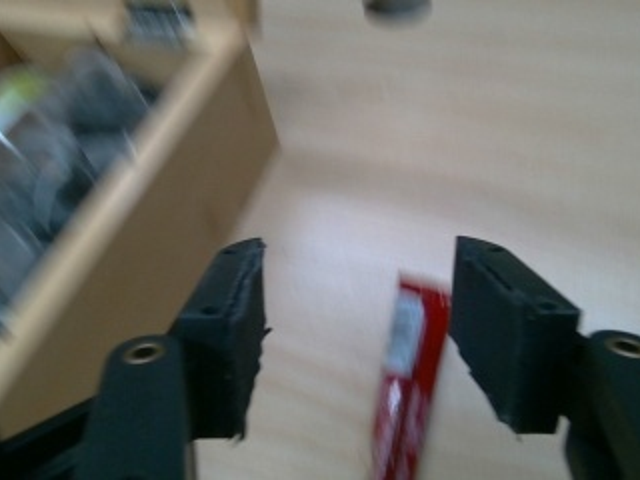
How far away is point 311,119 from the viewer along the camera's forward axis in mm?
264

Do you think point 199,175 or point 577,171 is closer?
point 199,175

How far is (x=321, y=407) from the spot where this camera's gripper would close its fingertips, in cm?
8.8

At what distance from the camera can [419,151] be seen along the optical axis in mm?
239

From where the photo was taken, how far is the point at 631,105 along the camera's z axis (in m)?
0.236

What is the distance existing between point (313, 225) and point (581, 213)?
12.9 cm

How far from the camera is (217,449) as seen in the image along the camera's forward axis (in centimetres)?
17.2

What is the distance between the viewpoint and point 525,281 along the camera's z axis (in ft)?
0.253

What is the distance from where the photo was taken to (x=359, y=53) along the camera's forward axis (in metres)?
0.292

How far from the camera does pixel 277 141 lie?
24.9 cm

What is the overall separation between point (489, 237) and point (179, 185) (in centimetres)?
14.2

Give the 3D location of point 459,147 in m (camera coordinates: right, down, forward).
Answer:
(0.076, -0.051, 0.237)

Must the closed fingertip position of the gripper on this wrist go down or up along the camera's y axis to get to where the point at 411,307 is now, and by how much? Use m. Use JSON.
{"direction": "down", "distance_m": 0.021}

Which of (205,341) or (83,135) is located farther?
(83,135)

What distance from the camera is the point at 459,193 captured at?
221 mm

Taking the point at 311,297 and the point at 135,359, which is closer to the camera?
the point at 135,359

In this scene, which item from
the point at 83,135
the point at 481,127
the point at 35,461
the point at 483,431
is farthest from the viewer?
the point at 481,127

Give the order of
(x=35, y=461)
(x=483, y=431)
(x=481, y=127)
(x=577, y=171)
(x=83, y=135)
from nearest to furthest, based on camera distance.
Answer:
1. (x=35, y=461)
2. (x=483, y=431)
3. (x=83, y=135)
4. (x=577, y=171)
5. (x=481, y=127)

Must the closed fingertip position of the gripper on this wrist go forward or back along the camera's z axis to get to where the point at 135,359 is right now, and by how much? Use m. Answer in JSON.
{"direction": "back", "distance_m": 0.045}

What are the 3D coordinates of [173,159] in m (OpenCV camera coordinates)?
(-0.057, -0.031, 0.168)

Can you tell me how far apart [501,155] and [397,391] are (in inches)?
5.46

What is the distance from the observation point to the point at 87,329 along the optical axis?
0.145 m

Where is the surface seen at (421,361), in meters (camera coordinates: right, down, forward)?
(0.040, 0.048, 0.170)

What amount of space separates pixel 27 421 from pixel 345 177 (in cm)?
17.2

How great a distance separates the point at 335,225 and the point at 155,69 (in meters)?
0.116

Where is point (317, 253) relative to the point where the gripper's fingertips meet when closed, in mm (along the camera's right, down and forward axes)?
(-11, 0, 102)

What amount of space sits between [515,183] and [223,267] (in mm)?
180
